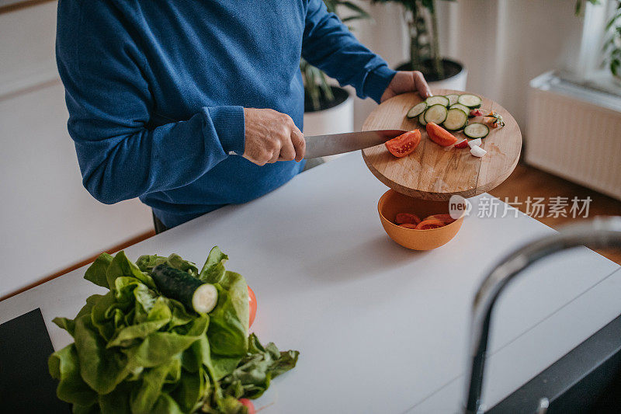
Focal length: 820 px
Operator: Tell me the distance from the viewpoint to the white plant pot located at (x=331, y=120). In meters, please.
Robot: 2.605 m
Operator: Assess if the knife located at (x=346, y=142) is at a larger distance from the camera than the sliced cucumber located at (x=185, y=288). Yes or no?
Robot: Yes
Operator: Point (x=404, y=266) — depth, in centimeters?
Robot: 138.5 cm
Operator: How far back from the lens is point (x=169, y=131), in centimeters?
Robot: 135.8 cm
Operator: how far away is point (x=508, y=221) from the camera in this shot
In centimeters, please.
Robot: 145.4 cm
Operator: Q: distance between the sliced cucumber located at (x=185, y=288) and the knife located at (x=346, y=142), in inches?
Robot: 16.9 in
